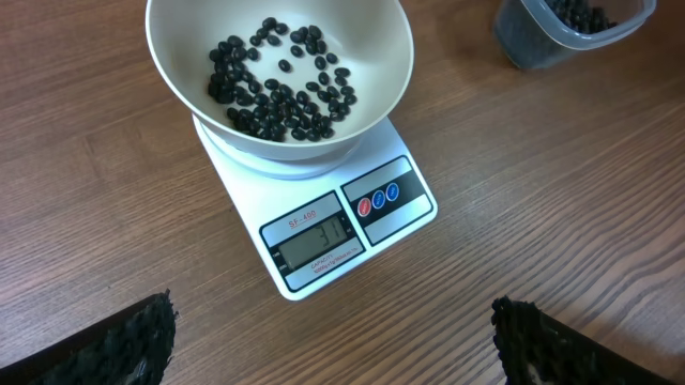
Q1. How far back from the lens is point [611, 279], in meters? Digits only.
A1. 0.343

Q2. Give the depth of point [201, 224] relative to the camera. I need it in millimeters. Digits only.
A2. 272

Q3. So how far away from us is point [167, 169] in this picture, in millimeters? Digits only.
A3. 278

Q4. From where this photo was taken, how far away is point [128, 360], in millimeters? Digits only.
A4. 77

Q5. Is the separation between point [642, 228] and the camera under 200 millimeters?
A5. No

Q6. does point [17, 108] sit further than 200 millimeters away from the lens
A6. Yes

